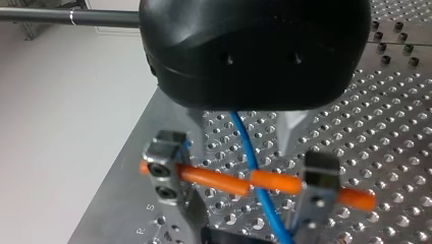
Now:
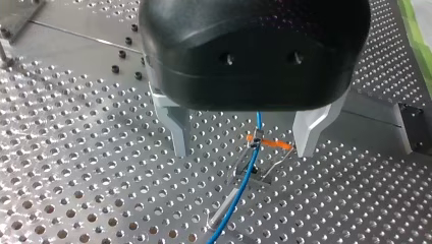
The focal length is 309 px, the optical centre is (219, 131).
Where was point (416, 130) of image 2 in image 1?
out of view
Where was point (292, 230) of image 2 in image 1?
out of view
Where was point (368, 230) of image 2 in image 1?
out of view
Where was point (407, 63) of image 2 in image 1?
out of view
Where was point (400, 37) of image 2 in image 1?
out of view
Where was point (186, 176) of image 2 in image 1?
out of view
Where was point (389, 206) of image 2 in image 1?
out of view
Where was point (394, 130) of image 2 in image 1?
out of view
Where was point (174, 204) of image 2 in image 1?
out of view
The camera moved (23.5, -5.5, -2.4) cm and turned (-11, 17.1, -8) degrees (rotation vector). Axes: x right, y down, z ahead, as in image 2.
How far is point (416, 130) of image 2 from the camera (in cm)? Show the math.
In image 1: out of view, so can't triangulate
Estimated depth ≈ 50.0 cm
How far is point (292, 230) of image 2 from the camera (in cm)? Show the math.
In image 1: out of view, so can't triangulate
Estimated depth ≈ 34.7 cm
